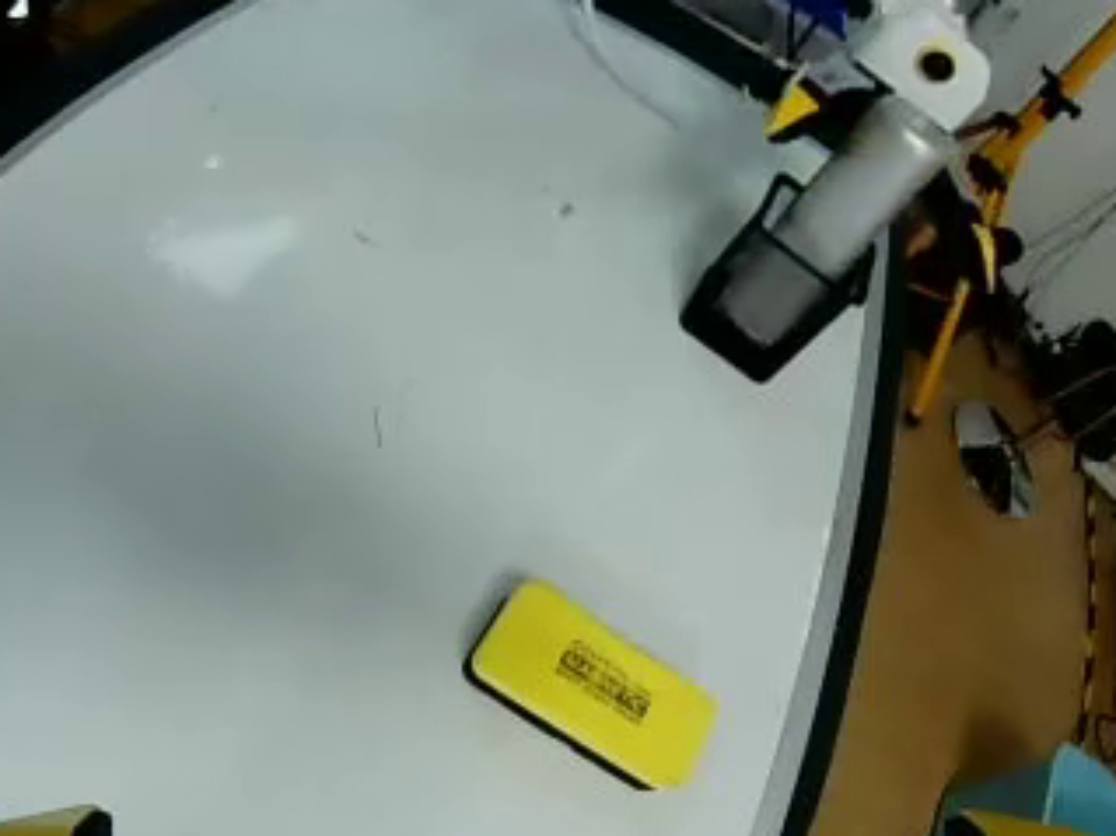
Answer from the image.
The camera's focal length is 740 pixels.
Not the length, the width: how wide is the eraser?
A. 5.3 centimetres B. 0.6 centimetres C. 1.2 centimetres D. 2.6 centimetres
A

